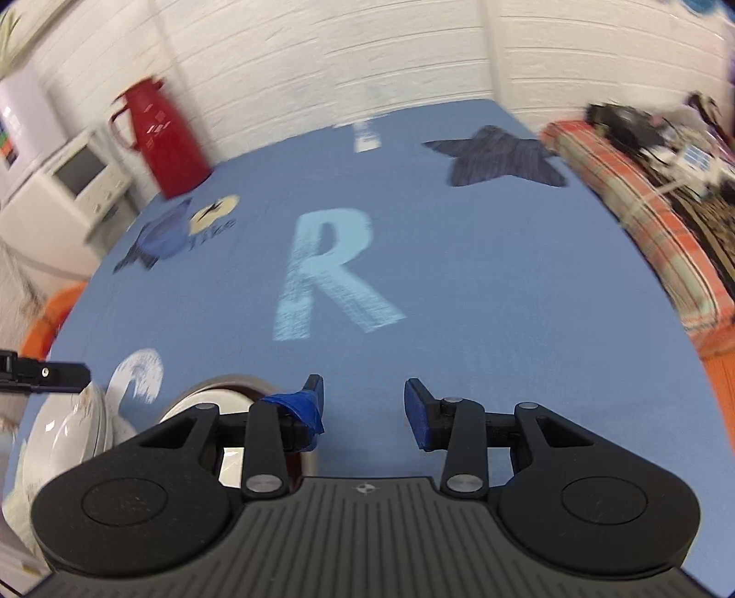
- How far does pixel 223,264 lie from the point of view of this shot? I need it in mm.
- 413 millimeters.
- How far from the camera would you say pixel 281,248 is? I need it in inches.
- About 15.7 inches.
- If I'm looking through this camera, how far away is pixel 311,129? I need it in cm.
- Looks like 70.8 centimeters.
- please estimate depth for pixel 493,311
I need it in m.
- Maybe 0.261 meters.
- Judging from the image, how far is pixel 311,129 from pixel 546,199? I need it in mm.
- Around 567 millimeters.
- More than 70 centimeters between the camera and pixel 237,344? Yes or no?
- no
